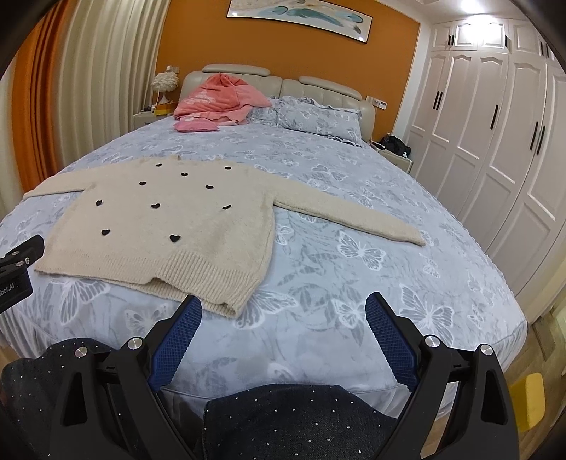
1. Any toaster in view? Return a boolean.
false
2. i need the depth for point (220, 133)
Answer in a sentence.
The depth at point (220, 133) is 41.2 inches.
3. At what distance from the camera does point (150, 121) appear? Answer in a sentence.
The distance between the lens and point (150, 121) is 64.4 inches.
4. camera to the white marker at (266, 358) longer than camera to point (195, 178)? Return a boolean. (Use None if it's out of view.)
None
